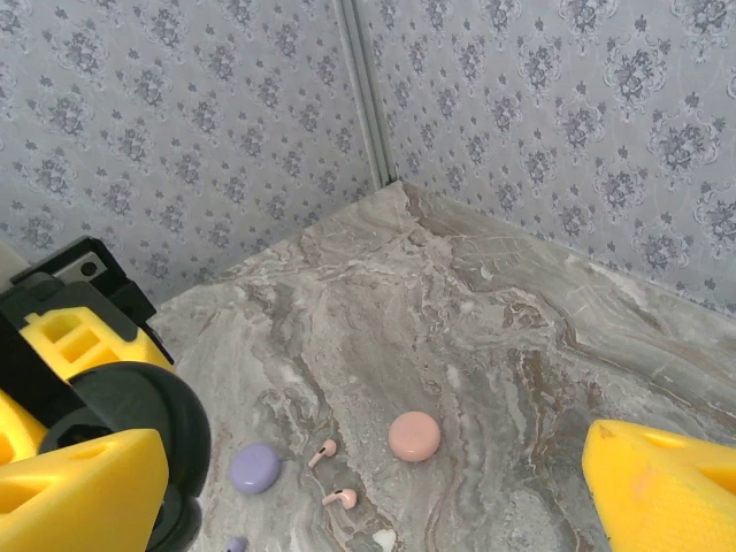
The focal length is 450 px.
### Which way should a wrist camera swing, left or right, to re-center its view from the pink disc at <415, 435> to the lilac disc at <254, 469>?
Left.

### If you cut the picture in two and binned the half with the lilac disc at <254, 469>, which half, right or left, did you bin?
Left.

